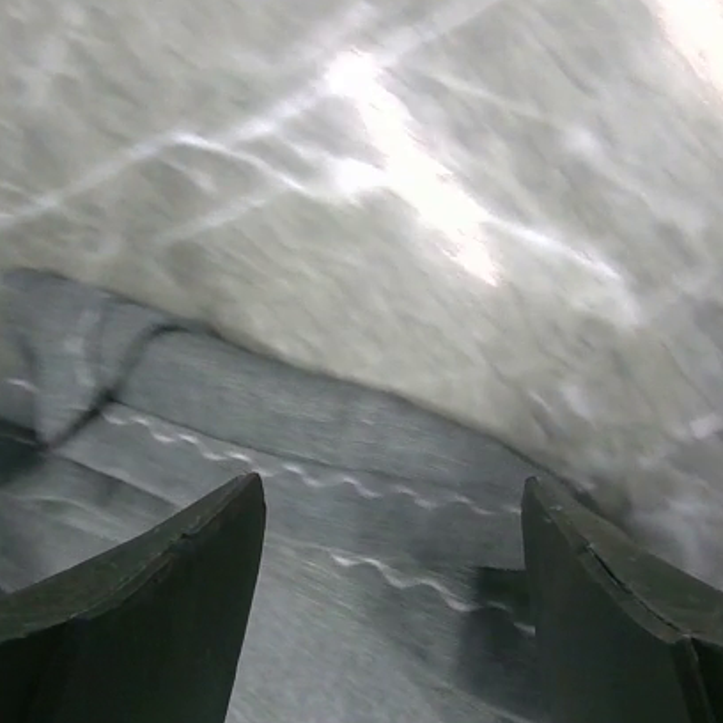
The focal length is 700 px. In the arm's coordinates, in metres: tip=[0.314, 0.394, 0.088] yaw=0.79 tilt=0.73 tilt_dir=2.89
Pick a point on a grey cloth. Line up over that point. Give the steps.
Grey cloth: at (387, 718)
Spot straight below the gripper: (493, 415)
Offset right in the picture ≈ -0.039 m
Offset up in the picture ≈ -0.121 m
Picture right, in the arm's axes = (cos(yaw), sin(yaw)) = (cos(0.79), sin(0.79)) = (0.704, 0.710)
Picture up, in the arm's axes = (-sin(yaw), cos(yaw)) = (-0.710, 0.704)
Move = offset right × picture right + offset up × picture up = -0.039 × (0.704, 0.710) + (-0.121) × (-0.710, 0.704) = (0.058, -0.113) m
Goal = tip + move = (0.314, 0.394) + (0.058, -0.113) = (0.372, 0.281) m
Length of the move = √(0.058² + (-0.113)²) = 0.127 m
Lined up before moving (within 0.02 m)? 0.127 ≥ 0.02, so no
